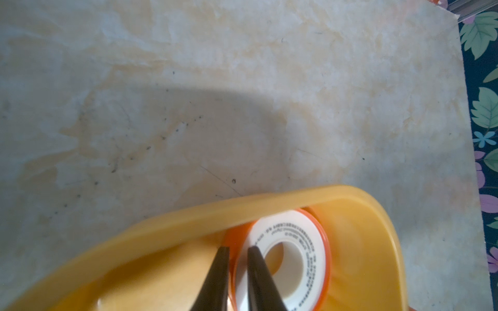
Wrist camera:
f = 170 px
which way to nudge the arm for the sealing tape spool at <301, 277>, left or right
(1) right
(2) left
1

